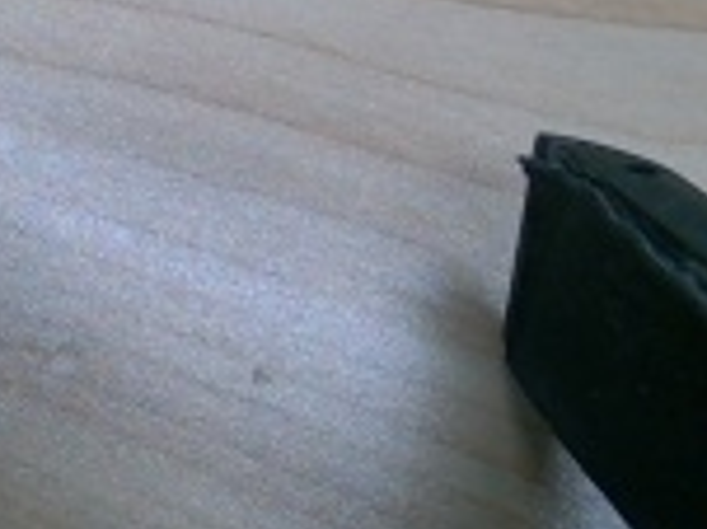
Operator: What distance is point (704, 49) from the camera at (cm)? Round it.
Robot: 13
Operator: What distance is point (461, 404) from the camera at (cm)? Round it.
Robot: 11
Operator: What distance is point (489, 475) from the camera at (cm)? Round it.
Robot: 11
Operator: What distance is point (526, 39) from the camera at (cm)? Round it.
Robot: 13
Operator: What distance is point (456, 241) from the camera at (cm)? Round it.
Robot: 11
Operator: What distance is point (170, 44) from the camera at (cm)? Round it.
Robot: 12
